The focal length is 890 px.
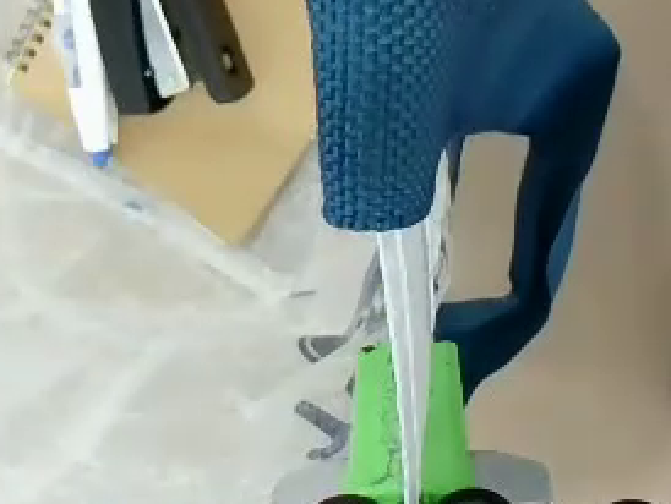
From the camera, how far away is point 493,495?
4.38 inches

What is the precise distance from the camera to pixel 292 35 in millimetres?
343

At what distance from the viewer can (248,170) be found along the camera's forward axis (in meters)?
0.360

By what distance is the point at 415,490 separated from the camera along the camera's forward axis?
117 mm

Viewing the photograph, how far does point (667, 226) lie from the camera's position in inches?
15.16

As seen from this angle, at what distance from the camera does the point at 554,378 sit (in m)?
0.412

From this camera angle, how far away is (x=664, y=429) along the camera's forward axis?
40.4 centimetres

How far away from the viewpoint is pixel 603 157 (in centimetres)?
38.6
